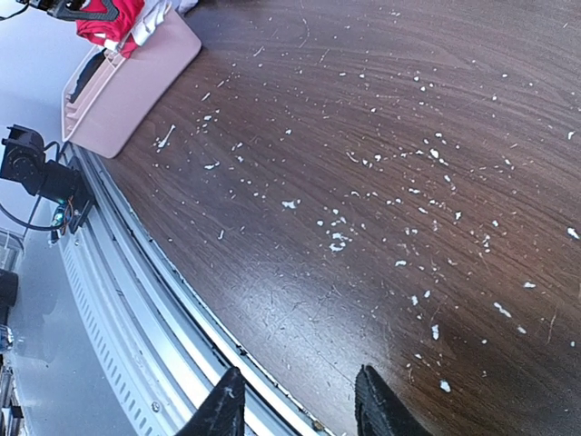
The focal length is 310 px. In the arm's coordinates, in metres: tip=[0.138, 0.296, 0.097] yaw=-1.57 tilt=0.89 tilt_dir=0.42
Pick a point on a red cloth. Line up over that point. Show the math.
Red cloth: pixel (115, 31)
Spot straight below the gripper: (367, 358)
Offset right in the image ≈ -0.214 m
Offset up in the image ≈ 0.322 m
Image right, in the arm's axes = (cos(yaw), sin(yaw)) = (cos(-1.57), sin(-1.57)) = (0.001, -1.000)
Image up, in the arm's axes = (-sin(yaw), cos(yaw)) = (1.000, 0.001)
Move = offset right × image right + offset up × image up = -0.214 × (0.001, -1.000) + 0.322 × (1.000, 0.001) = (0.322, 0.214) m
New position = tip + move = (0.138, 0.296) + (0.322, 0.214) = (0.460, 0.510) m
Length of the move = √(0.322² + 0.214²) = 0.387 m
Lined up already (within 0.02 m)? 0.387 ≥ 0.02, so no
